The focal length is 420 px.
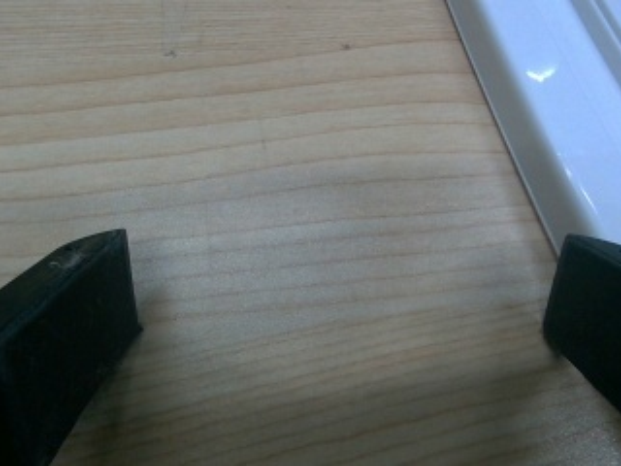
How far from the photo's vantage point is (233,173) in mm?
113

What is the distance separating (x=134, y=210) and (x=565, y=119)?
116 millimetres

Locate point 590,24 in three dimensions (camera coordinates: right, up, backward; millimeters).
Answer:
(87, 65, -132)

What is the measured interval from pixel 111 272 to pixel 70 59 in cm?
9.0

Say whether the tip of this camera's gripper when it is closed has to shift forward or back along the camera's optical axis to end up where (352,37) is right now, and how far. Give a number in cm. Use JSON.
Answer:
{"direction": "forward", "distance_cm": 2.1}

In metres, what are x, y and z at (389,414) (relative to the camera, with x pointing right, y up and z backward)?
(0.016, -0.038, -0.089)

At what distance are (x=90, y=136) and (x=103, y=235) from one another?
54mm

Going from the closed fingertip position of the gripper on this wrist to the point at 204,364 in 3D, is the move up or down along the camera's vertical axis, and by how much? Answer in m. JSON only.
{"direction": "down", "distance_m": 0.021}

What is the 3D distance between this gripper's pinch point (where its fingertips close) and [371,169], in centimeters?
2.6

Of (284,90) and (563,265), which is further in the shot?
(284,90)

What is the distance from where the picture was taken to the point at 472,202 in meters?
0.11

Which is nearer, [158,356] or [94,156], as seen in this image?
[158,356]

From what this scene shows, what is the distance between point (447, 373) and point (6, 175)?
0.12 meters

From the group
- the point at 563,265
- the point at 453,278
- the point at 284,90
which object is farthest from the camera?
the point at 284,90

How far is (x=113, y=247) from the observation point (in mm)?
75

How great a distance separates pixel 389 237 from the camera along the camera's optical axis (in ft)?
0.35

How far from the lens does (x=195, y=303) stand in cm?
9.8

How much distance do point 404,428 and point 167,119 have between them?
100mm

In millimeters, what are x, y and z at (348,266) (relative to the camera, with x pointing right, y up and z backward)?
(9, -8, -103)

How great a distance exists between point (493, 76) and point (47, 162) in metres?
0.13

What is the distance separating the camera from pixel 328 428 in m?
0.09

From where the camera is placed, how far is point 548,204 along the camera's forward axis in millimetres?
109

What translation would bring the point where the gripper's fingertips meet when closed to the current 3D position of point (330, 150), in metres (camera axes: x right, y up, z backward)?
(-0.001, 0.030, -0.003)

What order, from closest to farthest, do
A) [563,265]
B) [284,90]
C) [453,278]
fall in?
1. [563,265]
2. [453,278]
3. [284,90]

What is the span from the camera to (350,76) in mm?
128

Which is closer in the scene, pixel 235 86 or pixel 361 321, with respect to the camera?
pixel 361 321

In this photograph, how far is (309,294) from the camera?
0.10m
